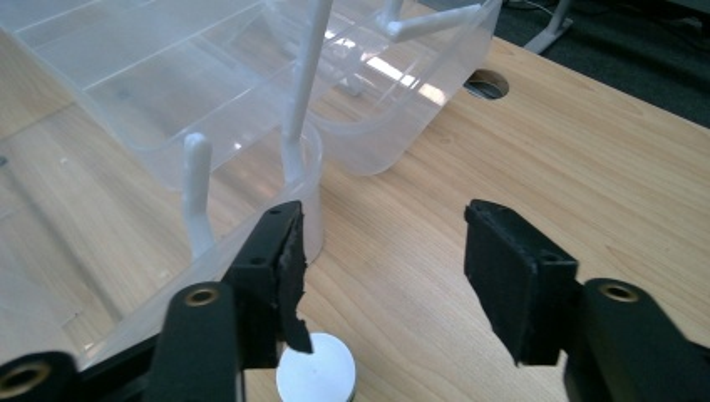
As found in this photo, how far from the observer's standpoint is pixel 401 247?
0.280 metres

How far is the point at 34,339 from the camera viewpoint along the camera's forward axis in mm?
242

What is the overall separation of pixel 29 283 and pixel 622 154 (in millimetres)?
497

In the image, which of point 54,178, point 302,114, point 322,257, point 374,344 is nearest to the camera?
point 302,114

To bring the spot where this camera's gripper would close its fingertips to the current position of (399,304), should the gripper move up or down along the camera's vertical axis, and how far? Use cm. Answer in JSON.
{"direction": "down", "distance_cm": 6.6}

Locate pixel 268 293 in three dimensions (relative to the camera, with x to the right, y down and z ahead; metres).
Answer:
(-0.017, 0.019, 0.073)

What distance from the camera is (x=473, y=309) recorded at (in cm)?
25.4

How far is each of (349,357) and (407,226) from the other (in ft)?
0.419

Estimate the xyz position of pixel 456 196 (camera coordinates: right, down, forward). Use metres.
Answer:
(0.086, -0.003, 0.306)

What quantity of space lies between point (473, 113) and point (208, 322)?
351 mm

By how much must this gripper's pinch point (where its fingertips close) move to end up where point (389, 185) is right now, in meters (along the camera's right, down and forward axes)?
(0.021, -0.020, 0.200)

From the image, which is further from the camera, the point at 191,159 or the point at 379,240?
the point at 379,240

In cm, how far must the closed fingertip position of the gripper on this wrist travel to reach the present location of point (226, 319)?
6.1

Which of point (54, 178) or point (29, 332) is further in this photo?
point (54, 178)

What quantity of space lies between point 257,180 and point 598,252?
0.919 feet

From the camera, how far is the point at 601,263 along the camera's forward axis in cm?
27.3

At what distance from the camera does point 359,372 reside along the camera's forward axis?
0.231 meters

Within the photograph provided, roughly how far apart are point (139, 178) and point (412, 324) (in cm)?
25.7

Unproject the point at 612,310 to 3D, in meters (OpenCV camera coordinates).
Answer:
(0.044, 0.019, 0.062)

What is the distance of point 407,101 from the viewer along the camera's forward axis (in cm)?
23.0

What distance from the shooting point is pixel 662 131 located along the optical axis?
13.65 inches

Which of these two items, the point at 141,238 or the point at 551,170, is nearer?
the point at 141,238

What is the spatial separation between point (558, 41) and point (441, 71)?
1620mm

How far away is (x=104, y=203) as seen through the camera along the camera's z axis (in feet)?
0.984

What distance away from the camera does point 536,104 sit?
368mm

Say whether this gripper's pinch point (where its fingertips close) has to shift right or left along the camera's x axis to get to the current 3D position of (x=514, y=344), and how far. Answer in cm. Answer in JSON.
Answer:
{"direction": "right", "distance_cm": 2.5}

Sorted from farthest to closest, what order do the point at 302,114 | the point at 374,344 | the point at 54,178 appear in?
the point at 54,178, the point at 374,344, the point at 302,114
